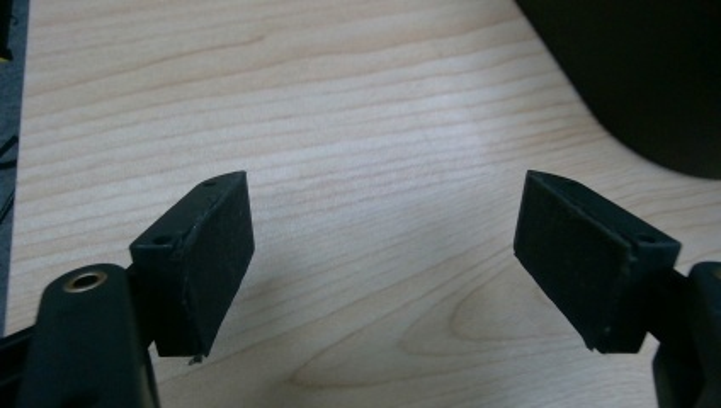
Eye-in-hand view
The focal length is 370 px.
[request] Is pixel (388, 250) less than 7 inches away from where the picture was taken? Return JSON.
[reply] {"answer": true}
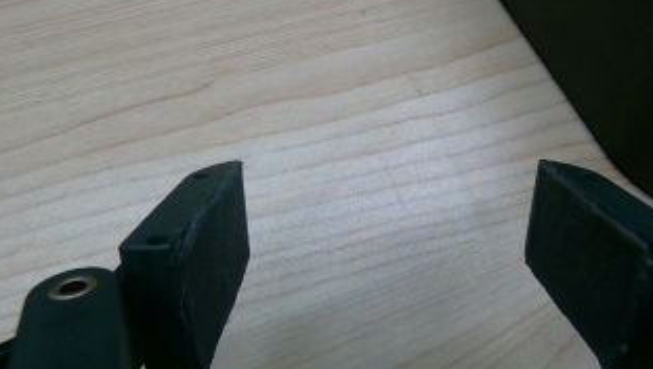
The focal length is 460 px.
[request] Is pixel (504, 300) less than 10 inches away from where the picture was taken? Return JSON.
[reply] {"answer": true}
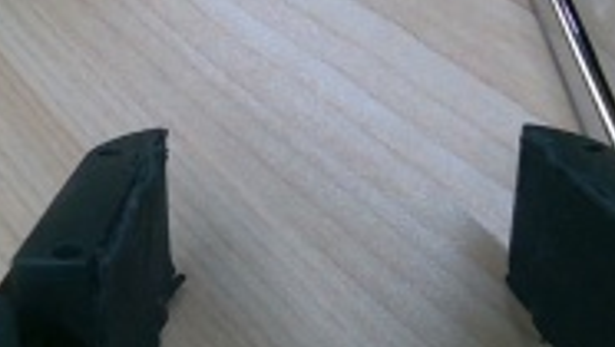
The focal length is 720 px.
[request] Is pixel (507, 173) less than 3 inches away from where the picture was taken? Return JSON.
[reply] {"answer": false}
